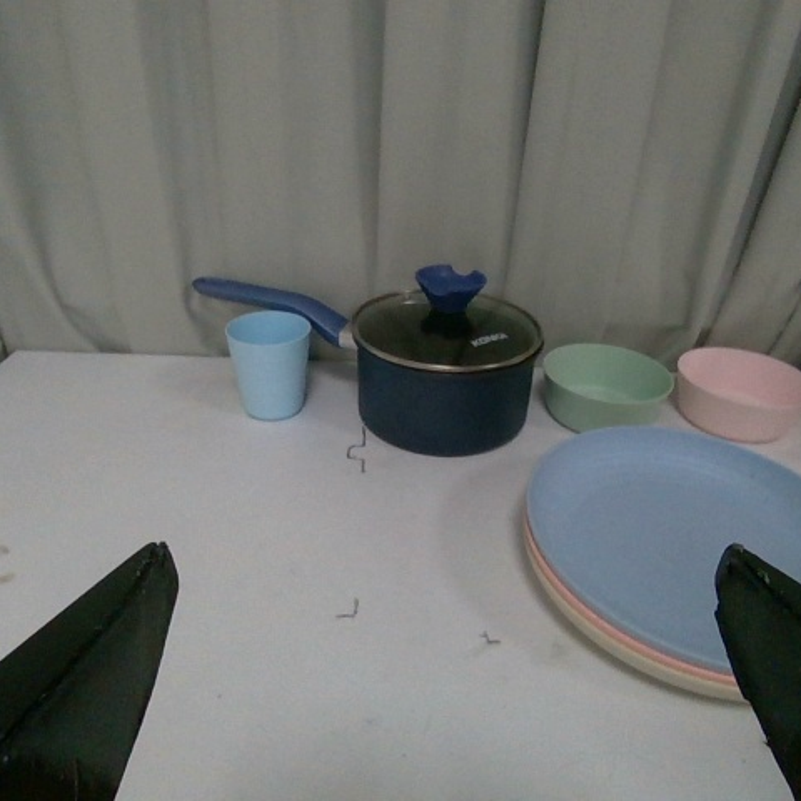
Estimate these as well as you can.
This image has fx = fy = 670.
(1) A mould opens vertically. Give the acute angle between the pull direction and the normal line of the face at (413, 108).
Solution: approx. 84 degrees
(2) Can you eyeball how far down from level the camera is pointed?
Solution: approx. 30 degrees
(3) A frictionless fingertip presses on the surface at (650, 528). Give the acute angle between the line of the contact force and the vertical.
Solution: approx. 5 degrees
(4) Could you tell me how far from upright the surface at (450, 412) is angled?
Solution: approx. 5 degrees
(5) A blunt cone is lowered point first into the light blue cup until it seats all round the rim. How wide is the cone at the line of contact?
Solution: approx. 71 mm
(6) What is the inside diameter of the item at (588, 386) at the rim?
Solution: approx. 112 mm
